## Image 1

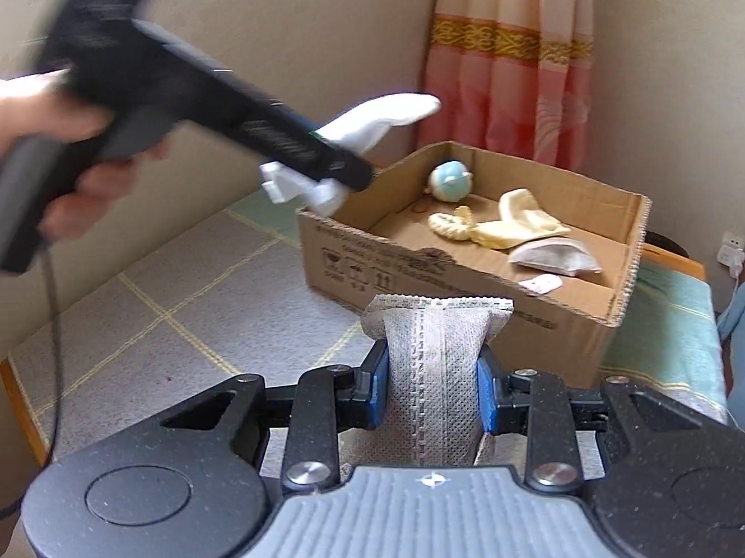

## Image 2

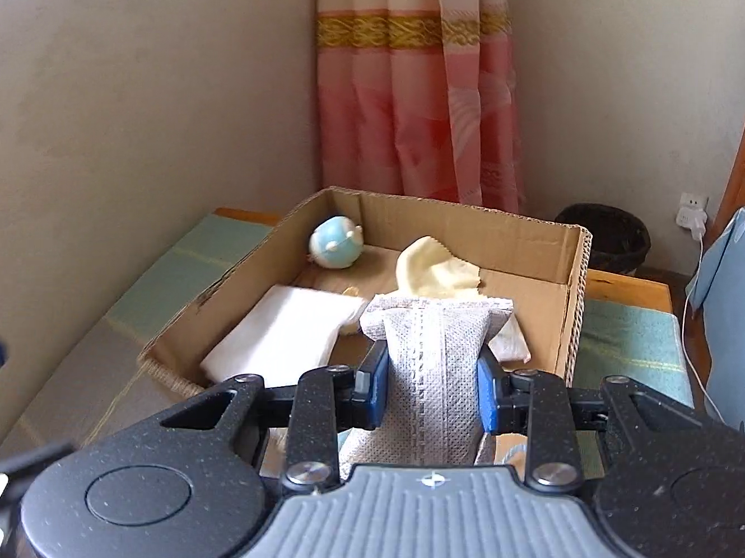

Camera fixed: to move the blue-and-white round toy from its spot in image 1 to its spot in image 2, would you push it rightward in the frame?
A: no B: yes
A

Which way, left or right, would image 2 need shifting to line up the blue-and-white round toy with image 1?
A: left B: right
B

